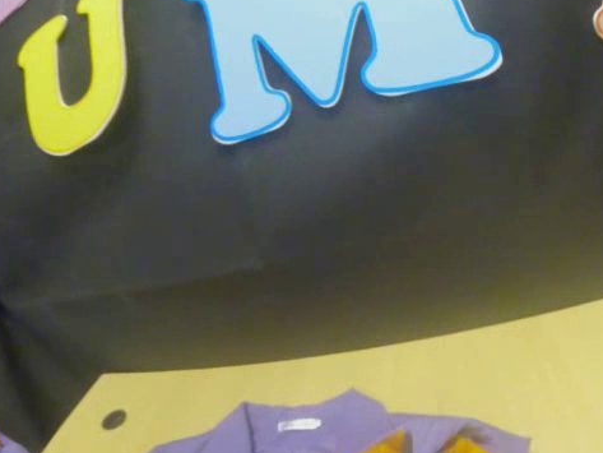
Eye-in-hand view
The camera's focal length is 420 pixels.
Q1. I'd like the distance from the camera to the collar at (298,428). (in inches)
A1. It's about 17.1 in away.

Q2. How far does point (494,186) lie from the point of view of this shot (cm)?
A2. Point (494,186) sits about 43.1 cm away.

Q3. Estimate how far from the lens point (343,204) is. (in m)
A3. Around 0.486 m.

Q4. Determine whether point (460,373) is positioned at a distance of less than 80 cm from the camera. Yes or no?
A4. Yes

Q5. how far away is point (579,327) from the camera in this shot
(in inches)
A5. Approximately 16.3 in.

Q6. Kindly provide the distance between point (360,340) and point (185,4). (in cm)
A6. Straight line: 58.4 cm.

